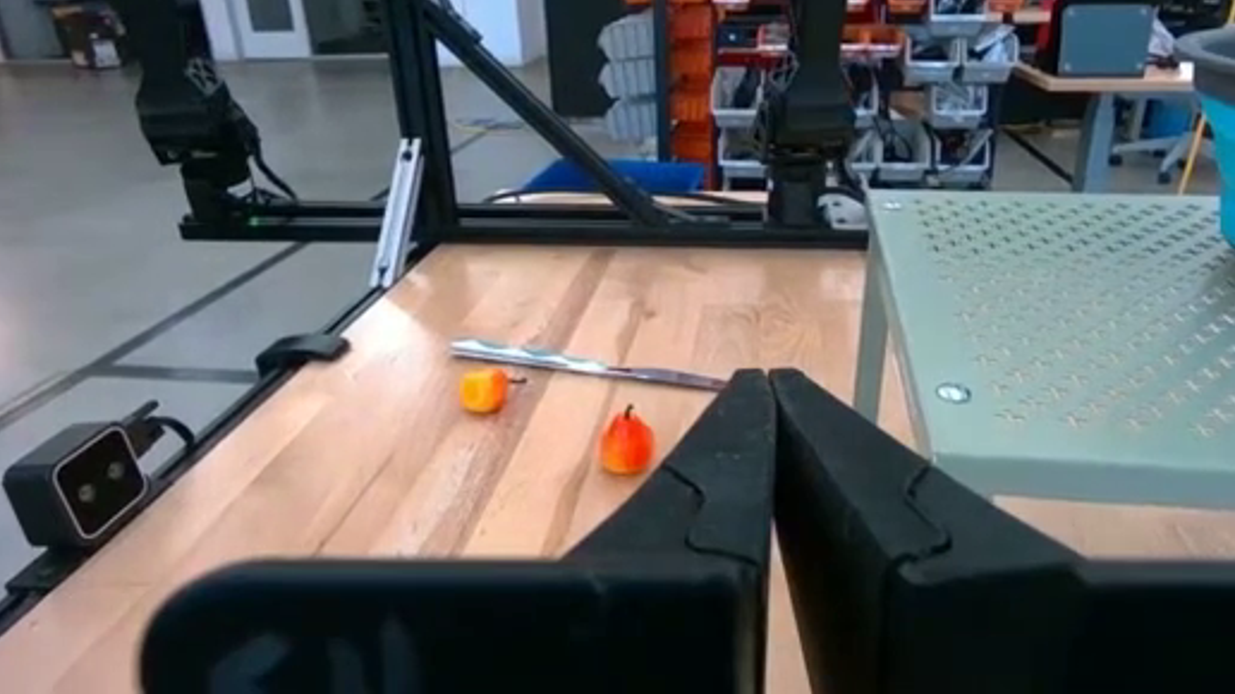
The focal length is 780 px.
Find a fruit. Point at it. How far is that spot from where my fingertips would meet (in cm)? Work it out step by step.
Where the fingertips would meet: at (763, 402), depth ≈ 10.9 cm
Fruit: at (628, 434), depth ≈ 42.9 cm
Ahead = object depth - fingertip depth = 42.9 - 10.9 = 32.0 cm
Right of the fingertips ≈ -4.3 cm
Down from the fingertips ≈ 7.2 cm
Total distance = √(ahead² + right² + down²) = √(32.0² + (-4.3)² + 7.2²) = 33.1 cm
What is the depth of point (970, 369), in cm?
22.9
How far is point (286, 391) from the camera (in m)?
0.521
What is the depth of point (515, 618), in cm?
3.5
